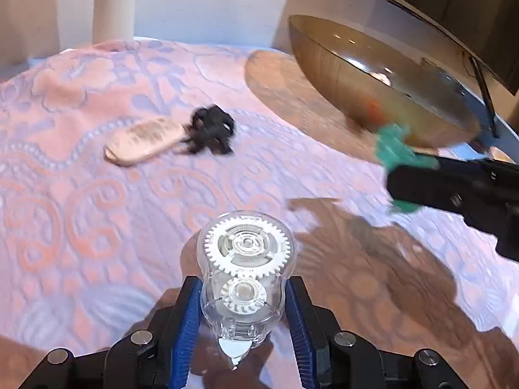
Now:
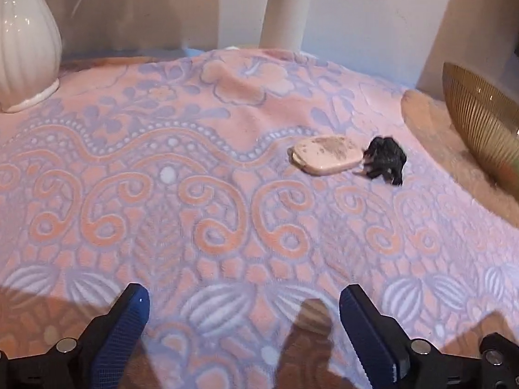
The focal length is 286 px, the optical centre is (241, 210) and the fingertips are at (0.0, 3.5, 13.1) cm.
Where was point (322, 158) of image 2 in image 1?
[134, 147]
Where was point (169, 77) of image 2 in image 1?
[4, 99]
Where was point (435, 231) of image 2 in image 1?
[275, 194]
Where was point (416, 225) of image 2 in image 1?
[249, 193]
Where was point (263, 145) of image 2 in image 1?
[80, 148]
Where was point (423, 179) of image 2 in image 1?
[263, 140]
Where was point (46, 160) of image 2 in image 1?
out of view
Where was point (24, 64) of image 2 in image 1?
out of view
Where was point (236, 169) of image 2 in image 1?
[53, 181]
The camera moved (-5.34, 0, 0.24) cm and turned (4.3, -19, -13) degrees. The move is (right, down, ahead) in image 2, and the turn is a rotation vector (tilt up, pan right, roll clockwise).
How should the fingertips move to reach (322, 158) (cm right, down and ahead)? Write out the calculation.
Same point in image 1: (134, 147)
Lens distortion: too large to triangulate
Depth by eye ≈ 18.4 cm
Right of the camera ≈ 5.4 cm
Down from the camera ≈ -3.5 cm
From the fingertips = (right, down, depth) - fingertips = (5.4, -3.5, 18.4) - (0.0, 3.5, 13.1) = (5.4, -7.0, 5.3) cm
Between the fingers? no
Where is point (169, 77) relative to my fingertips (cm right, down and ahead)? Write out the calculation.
Same point in image 1: (4, 99)
Lens distortion: too large to triangulate
Depth by eye ≈ 24.8 cm
Right of the camera ≈ -6.9 cm
Down from the camera ≈ -12.9 cm
From the fingertips = (right, down, depth) - fingertips = (-6.9, -12.9, 24.8) - (0.0, 3.5, 13.1) = (-6.9, -16.4, 11.7) cm
Between the fingers? no
